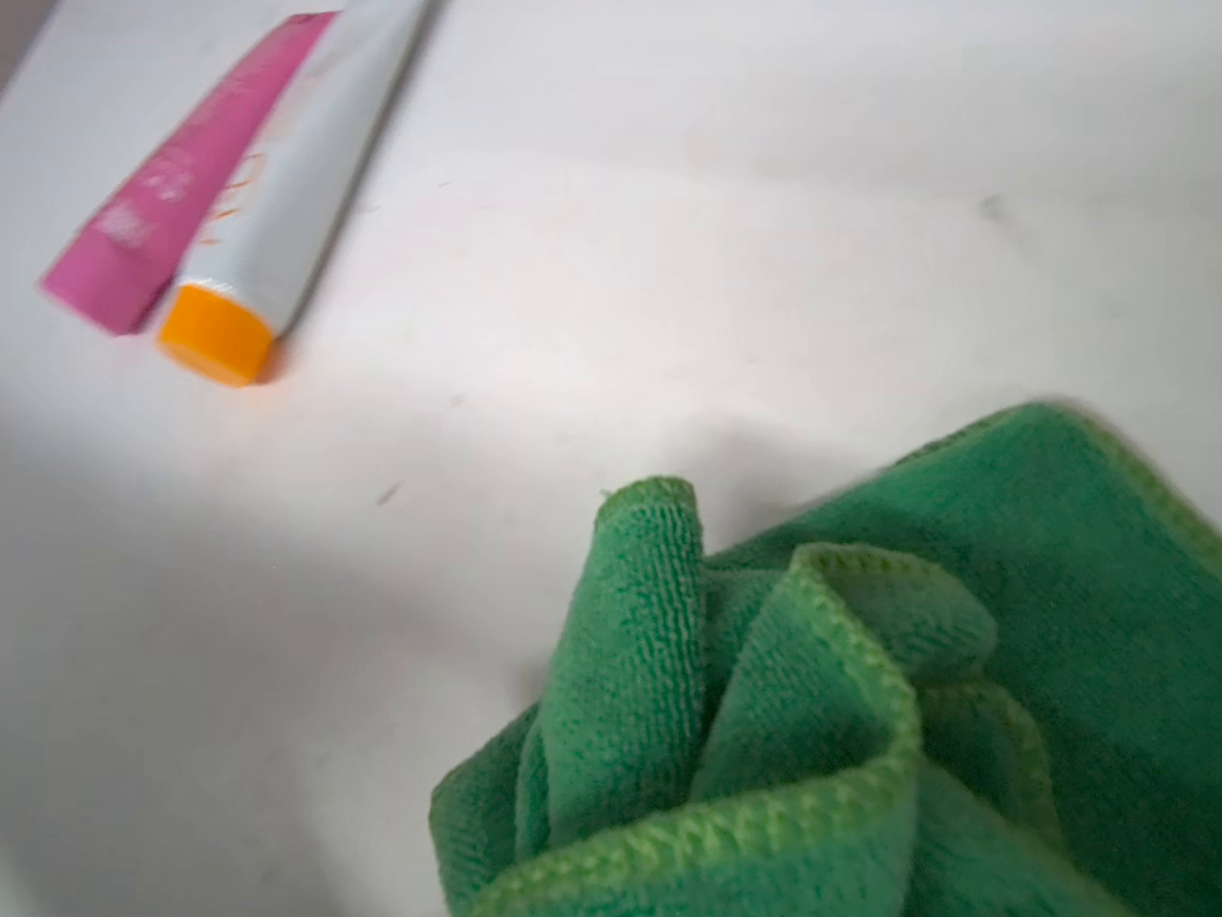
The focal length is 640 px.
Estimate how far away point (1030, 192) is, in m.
0.110
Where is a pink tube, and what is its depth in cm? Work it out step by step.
Location: (113, 272)
Endpoints: (84, 316), (259, 41)
Size in pixels = √((259 − 84)² + (316 − 41)²) = 326 px
Real size ≈ 11.2 cm
Distance = focal length × real size / size in pixels = 640 × 11.2 / 326 = 22.0 cm
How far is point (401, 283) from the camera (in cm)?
16.8
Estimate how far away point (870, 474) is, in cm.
11.2
